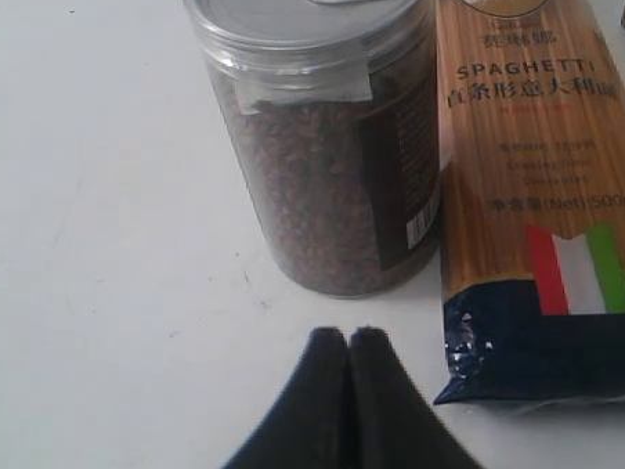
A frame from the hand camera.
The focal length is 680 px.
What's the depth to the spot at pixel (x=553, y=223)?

9.4 inches.

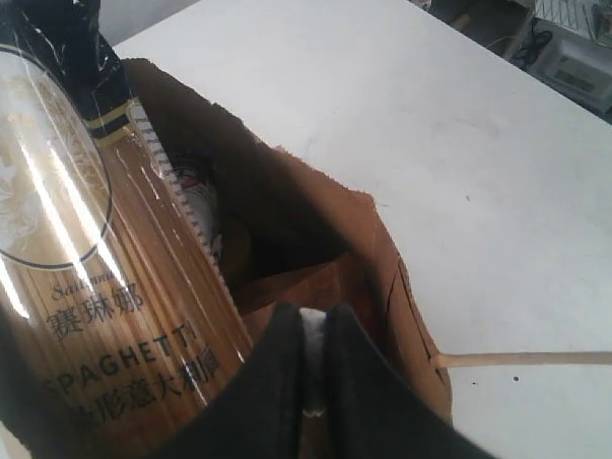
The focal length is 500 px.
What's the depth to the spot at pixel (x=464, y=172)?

23.1 inches.

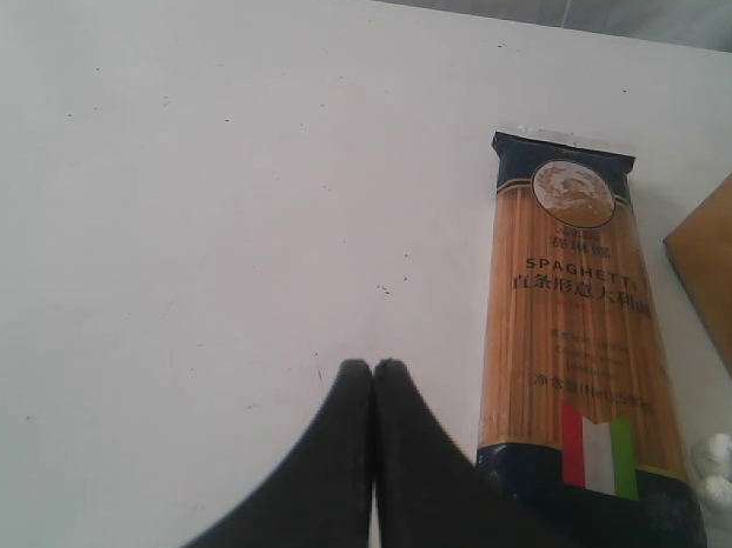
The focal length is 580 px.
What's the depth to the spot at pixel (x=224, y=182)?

15.5 inches.

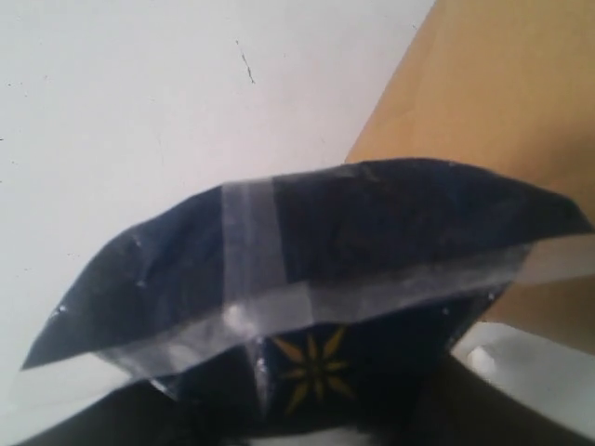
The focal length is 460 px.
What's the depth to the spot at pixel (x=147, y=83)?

15.6 inches.

